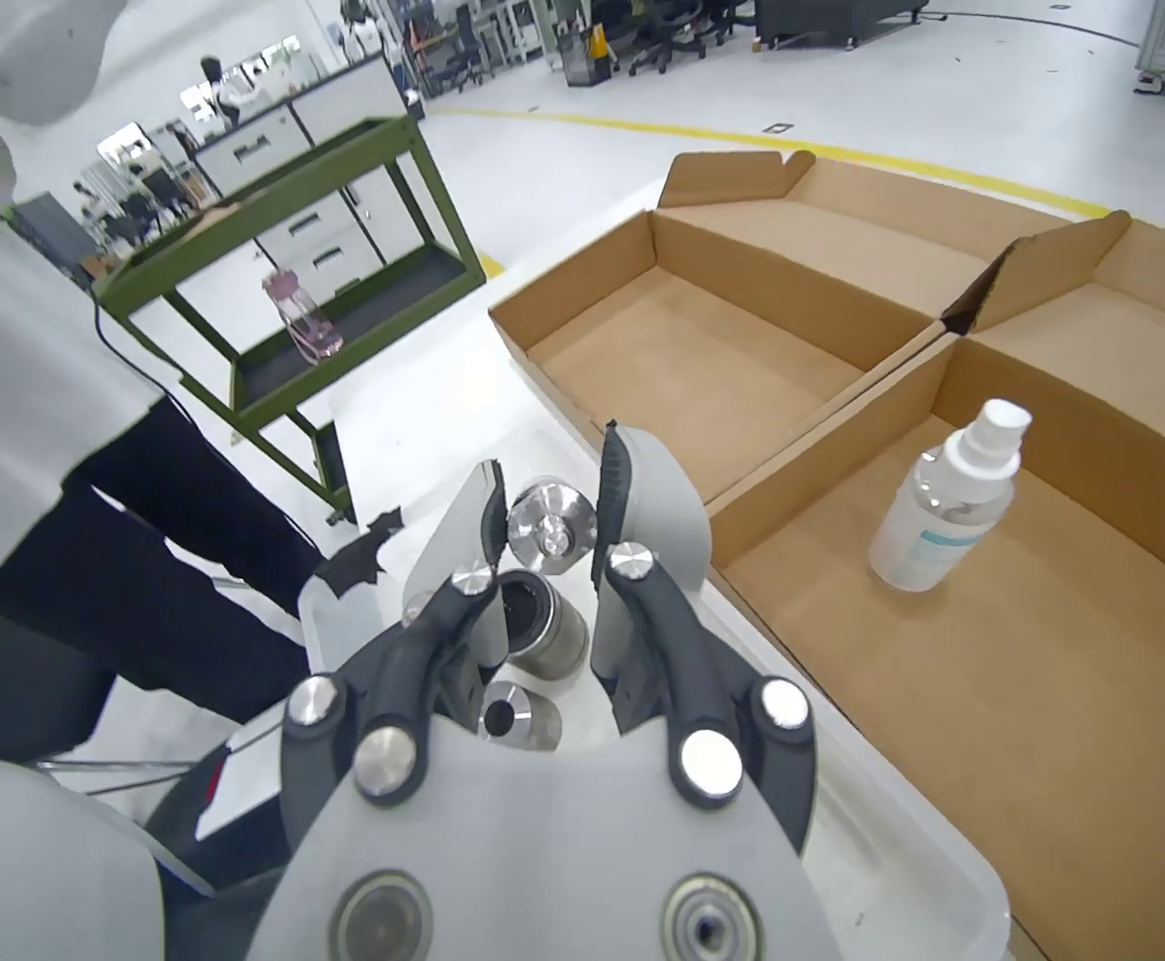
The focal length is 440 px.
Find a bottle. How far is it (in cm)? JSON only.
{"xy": [957, 491], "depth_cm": 16.4}
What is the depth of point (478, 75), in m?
5.167
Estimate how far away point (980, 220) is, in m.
0.372
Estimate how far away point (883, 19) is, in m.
2.510
